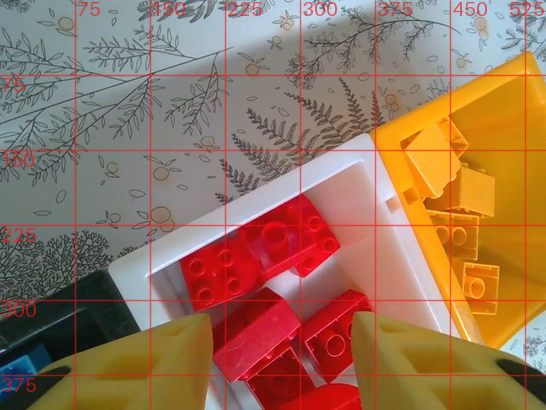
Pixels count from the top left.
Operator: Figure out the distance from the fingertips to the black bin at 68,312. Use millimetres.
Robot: ~74mm
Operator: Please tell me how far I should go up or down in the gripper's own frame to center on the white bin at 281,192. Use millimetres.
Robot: up: 17mm
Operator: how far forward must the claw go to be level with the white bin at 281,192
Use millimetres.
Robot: ~55mm
